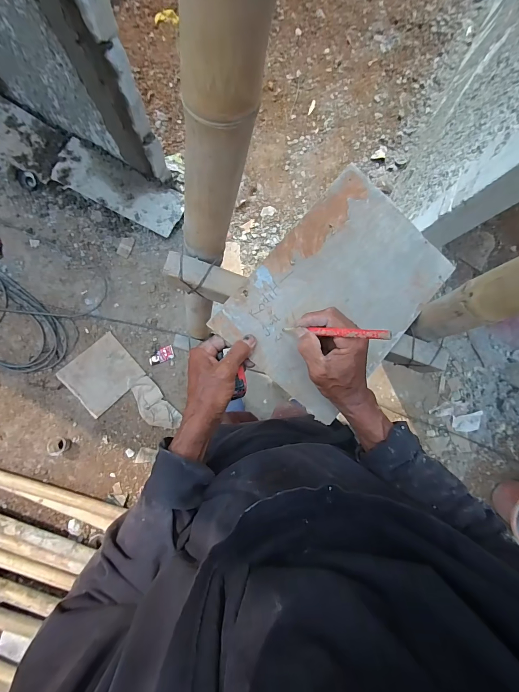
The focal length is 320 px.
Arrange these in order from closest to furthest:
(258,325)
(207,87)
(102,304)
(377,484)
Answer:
(207,87)
(377,484)
(258,325)
(102,304)

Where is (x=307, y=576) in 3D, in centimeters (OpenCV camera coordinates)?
(3.5, 16.8, 23.2)

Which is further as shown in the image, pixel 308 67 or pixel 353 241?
pixel 308 67

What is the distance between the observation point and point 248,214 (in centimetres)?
156.4

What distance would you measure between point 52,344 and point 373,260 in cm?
138.6

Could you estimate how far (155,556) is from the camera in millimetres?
356

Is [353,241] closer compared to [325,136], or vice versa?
[353,241]

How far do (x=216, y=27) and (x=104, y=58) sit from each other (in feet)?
3.494

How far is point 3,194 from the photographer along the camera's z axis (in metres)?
1.394

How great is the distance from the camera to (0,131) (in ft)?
4.536

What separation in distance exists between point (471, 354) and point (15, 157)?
2.335 metres

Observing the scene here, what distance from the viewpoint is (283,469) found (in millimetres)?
390

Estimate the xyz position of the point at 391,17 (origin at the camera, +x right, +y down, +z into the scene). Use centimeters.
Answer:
(66.6, -166.5, 160.6)

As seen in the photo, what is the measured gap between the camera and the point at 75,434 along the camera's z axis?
135.3cm

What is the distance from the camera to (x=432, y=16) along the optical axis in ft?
5.323

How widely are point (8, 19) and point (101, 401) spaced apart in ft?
4.278

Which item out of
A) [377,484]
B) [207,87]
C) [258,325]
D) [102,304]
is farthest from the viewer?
[102,304]

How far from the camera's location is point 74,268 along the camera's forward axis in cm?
141.4

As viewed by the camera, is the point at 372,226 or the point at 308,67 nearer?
the point at 372,226

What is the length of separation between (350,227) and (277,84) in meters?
1.533

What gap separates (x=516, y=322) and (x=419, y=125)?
1.124m

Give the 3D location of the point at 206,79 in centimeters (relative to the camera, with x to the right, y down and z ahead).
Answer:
(-3.7, -18.8, 22.3)

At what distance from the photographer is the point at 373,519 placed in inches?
10.39
